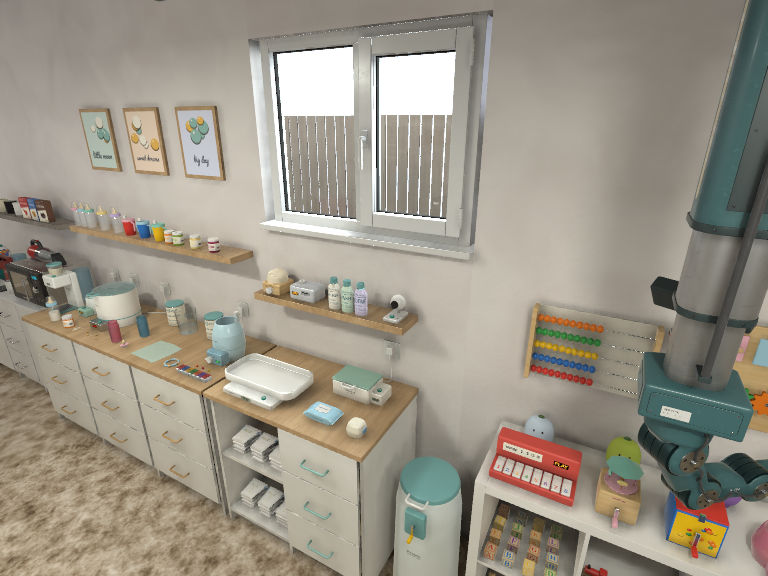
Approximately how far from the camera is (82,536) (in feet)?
7.264

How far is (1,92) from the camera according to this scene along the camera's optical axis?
3.038 metres

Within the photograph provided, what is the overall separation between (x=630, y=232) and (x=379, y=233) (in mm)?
983

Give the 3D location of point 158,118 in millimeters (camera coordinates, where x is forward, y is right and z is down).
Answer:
(2322, -1224, -920)

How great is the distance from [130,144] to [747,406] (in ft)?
9.667

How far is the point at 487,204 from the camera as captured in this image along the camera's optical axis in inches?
63.64

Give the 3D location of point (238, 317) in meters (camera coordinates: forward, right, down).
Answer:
(2.303, -0.783, 0.159)

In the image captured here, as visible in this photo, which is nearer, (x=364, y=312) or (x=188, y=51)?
(x=364, y=312)

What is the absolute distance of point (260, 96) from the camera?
2.020 meters

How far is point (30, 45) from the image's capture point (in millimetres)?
2697

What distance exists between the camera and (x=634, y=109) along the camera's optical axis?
4.292 ft

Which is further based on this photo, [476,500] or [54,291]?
[54,291]

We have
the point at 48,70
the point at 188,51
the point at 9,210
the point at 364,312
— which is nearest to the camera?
the point at 364,312

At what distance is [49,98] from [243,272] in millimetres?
1836

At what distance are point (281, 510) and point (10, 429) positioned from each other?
225.1 cm

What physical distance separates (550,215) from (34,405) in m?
3.844

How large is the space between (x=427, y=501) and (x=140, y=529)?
5.325 ft

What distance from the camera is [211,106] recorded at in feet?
6.905

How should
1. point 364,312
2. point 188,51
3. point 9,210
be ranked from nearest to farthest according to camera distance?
1. point 364,312
2. point 188,51
3. point 9,210

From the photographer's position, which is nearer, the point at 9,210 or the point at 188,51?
the point at 188,51

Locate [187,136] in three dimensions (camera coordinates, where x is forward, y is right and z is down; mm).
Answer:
(2250, -1034, -797)

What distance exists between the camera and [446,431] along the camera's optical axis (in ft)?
6.735

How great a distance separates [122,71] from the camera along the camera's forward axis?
2362mm
